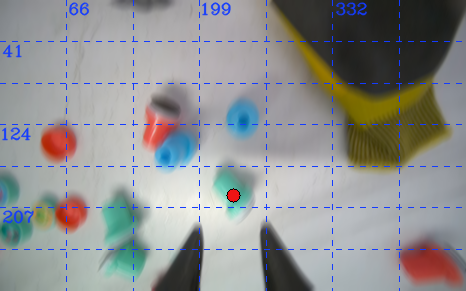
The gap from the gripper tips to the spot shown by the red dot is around four centimetres.
